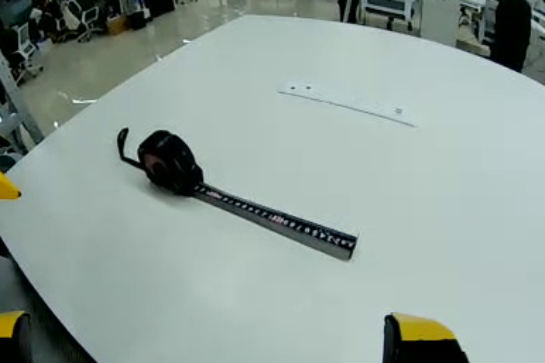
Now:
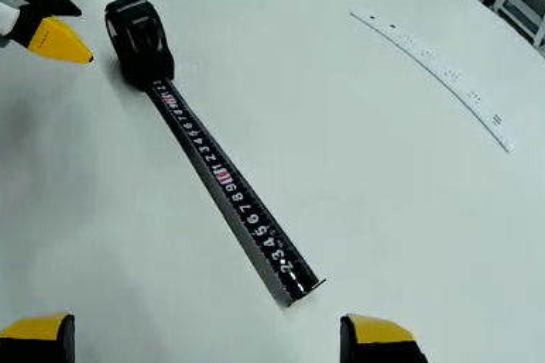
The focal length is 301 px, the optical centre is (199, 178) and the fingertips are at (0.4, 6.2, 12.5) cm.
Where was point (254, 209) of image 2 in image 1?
[304, 225]
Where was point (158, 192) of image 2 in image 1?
[234, 250]
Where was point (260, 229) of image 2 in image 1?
[314, 232]
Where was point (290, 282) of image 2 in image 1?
[345, 246]
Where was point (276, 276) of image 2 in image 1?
[335, 246]
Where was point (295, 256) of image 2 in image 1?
[338, 234]
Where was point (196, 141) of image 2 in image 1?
[250, 210]
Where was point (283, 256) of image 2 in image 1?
[332, 237]
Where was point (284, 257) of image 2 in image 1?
[333, 238]
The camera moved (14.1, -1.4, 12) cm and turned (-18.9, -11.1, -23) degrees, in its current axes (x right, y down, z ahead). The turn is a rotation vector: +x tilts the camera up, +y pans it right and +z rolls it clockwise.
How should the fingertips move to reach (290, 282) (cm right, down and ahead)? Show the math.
Match in image 1: (345, 246)
Lens distortion: too large to triangulate
Depth by eye: about 16.9 cm
Right of the camera: about 5.5 cm
Down from the camera: about 6.3 cm
Offset = (right, down, depth) - fingertips = (5.5, 6.3, 16.9) - (0.4, 6.2, 12.5) = (5.1, 0.1, 4.4) cm
Would closing now pinch that exact spot? no
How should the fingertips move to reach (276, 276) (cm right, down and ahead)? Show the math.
Match in image 1: (335, 246)
Lens distortion: too large to triangulate
Depth by eye: about 17.4 cm
Right of the camera: about 4.7 cm
Down from the camera: about 6.0 cm
Offset = (right, down, depth) - fingertips = (4.7, 6.0, 17.4) - (0.4, 6.2, 12.5) = (4.3, -0.2, 4.9) cm
Would closing now pinch that exact spot? no
